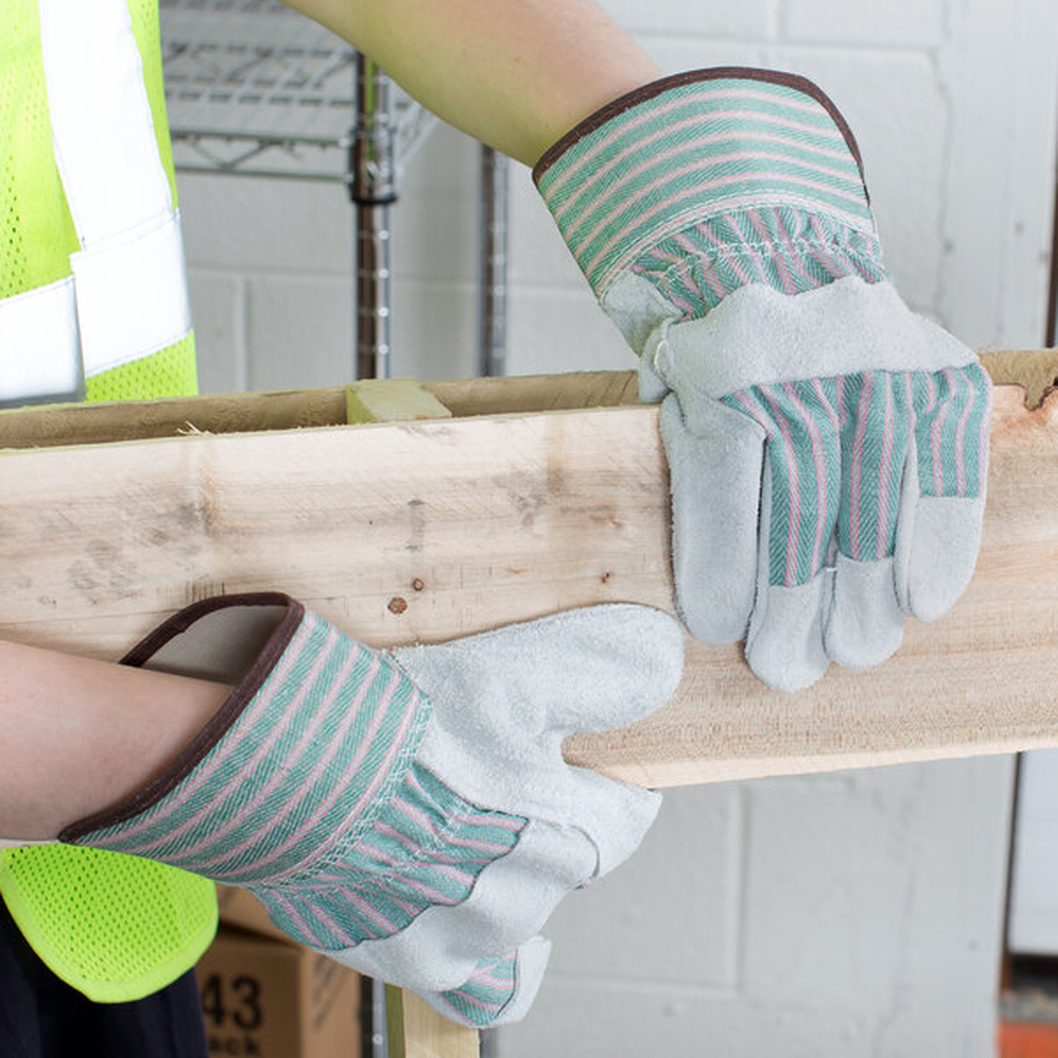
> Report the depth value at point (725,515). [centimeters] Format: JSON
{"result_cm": 70.5}
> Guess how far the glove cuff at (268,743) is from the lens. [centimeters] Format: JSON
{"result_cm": 67.6}
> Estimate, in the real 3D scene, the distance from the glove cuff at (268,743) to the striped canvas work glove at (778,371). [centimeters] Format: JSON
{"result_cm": 21.9}
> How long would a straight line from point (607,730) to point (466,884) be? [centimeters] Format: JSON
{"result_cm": 7.9}
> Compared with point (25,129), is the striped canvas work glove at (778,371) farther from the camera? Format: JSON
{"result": false}
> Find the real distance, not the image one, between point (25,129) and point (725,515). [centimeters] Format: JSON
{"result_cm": 34.0}
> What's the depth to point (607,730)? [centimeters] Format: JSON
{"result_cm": 75.1}
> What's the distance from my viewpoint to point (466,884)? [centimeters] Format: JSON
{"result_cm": 72.8}
